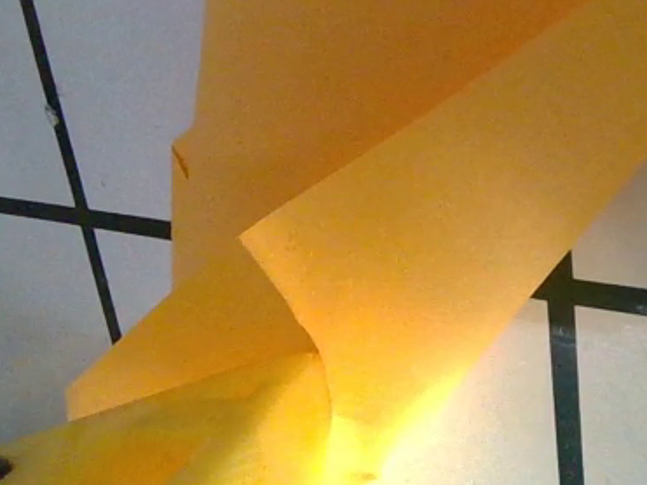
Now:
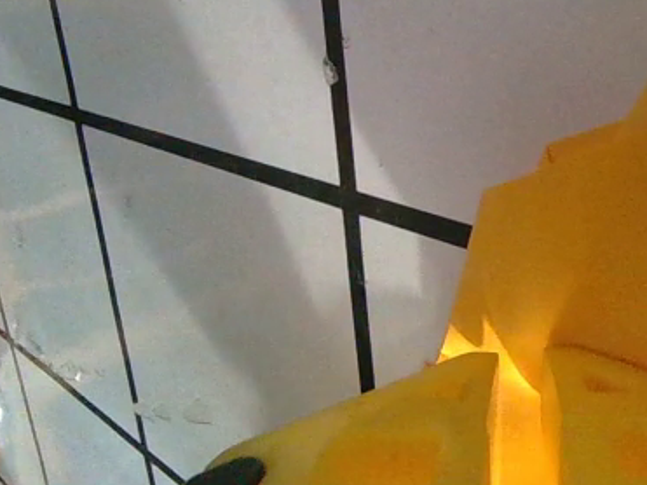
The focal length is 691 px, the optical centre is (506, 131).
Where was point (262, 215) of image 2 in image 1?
[15, 242]
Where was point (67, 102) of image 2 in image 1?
out of view
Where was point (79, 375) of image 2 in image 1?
out of view
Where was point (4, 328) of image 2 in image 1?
out of view
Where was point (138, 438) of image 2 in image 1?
out of view
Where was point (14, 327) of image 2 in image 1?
out of view
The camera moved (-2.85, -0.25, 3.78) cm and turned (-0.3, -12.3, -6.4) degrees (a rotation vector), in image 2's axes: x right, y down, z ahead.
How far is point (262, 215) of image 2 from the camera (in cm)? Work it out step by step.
Same point in image 1: (15, 242)
Lens distortion: too large to triangulate
Depth by eye ≈ 12.8 cm
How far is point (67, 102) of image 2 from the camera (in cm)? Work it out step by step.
Same point in image 1: out of view, so can't triangulate
Depth by eye ≈ 17.0 cm
